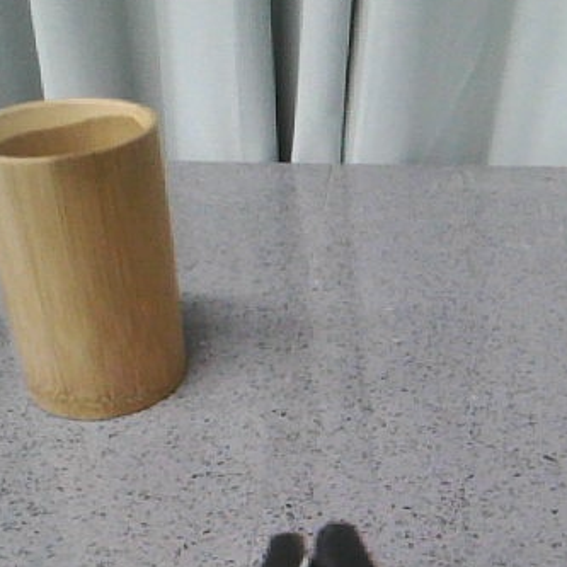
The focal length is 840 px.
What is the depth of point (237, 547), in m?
0.326
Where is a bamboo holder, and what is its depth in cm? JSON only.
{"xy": [68, 174], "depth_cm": 32.6}
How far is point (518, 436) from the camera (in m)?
0.380
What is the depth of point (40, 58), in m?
0.656
